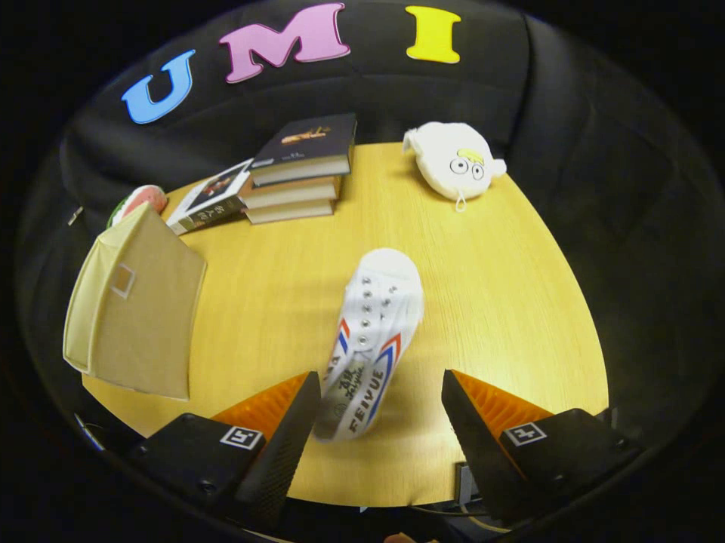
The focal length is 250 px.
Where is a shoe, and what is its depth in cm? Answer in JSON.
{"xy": [371, 343], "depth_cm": 23.4}
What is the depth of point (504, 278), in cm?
31.0
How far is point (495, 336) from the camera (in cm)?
26.8
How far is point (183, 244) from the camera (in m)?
0.289
